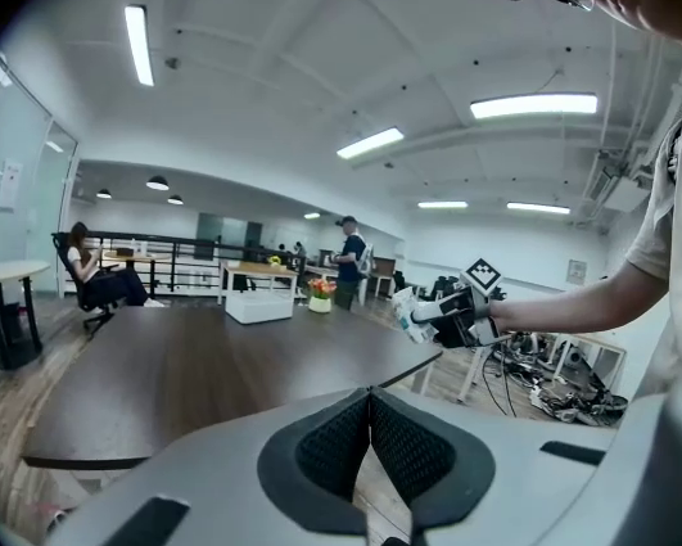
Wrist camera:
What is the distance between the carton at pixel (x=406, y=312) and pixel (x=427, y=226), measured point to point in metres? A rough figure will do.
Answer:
around 6.2m
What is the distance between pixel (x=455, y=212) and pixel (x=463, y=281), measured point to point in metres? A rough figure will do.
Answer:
around 6.0m
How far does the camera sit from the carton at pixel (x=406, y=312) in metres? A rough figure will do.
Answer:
around 0.3m
